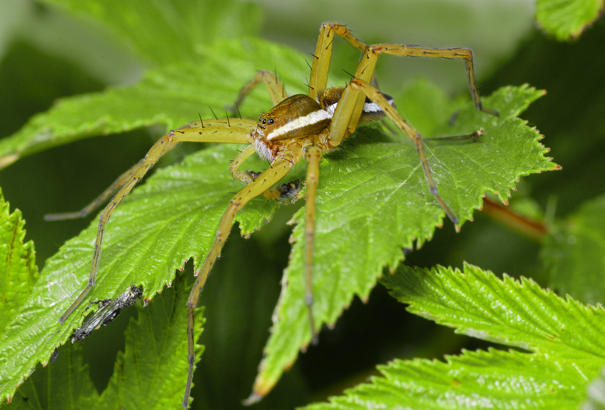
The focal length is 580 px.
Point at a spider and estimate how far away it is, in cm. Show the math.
Location: (285, 150)
Edges: (61, 316), (469, 50)
Apparent size = sqrt((469 - 61)**2 + (316 - 50)**2) = 487 px
Actual size ~ 5.4 cm
Distance from the camera = focal length * actual size / apparent size = 580 * 5.4 / 487 = 6.4 cm
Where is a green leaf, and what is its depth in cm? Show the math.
Location: (394, 210)
Edges: (254, 392), (532, 89)
Apparent size = sqrt((532 - 254)**2 + (392 - 89)**2) = 411 px
Actual size ~ 3.6 cm
Distance from the camera = focal length * actual size / apparent size = 580 * 3.6 / 411 = 5.1 cm
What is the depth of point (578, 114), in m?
0.089
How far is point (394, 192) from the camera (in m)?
0.052
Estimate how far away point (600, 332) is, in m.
0.049
